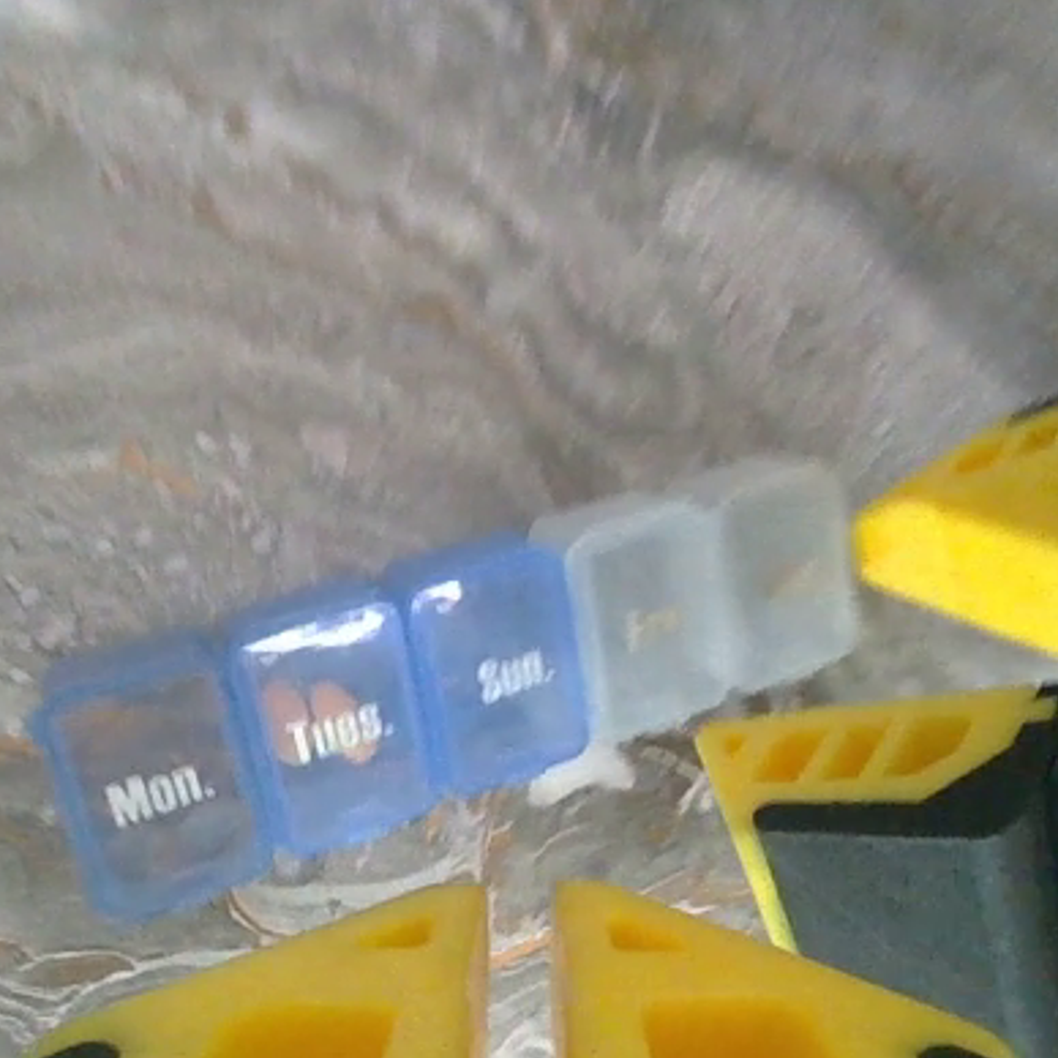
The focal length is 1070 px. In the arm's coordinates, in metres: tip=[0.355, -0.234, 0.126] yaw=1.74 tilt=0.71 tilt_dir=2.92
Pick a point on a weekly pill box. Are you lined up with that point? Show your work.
Weekly pill box: pixel (434, 688)
Spot straight below the gripper: (353, 855)
Offset right in the picture ≈ 0.012 m
Offset up in the picture ≈ 0.027 m
Picture right, in the arm's axes = (cos(yaw), sin(yaw)) = (cos(1.74), sin(1.74)) = (-0.168, 0.986)
Picture up, in the arm's axes = (-sin(yaw), cos(yaw)) = (-0.986, -0.168)
Move = offset right · picture right + offset up · picture up = 0.012 · (-0.168, 0.986) + 0.027 · (-0.986, -0.168) = (-0.029, 0.007) m
New position = tip + move = (0.355, -0.234) + (-0.029, 0.007) = (0.326, -0.227) m
Distance to move = √((-0.029)² + 0.007²) = 0.030 m
Lined up (within 0.02 m)? 0.030 ≥ 0.02, so no
